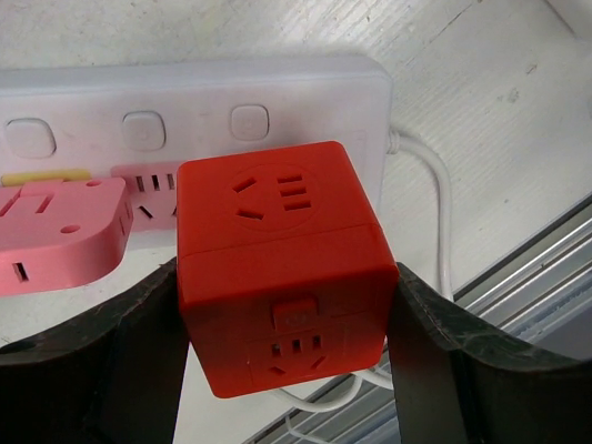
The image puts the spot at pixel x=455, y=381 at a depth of 7 cm.
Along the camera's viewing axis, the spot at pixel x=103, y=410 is 8 cm out.
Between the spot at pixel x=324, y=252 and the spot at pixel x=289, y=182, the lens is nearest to the spot at pixel x=324, y=252.
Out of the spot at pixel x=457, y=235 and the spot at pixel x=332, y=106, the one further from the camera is the spot at pixel x=457, y=235.
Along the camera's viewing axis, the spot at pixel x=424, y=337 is 9 cm out.
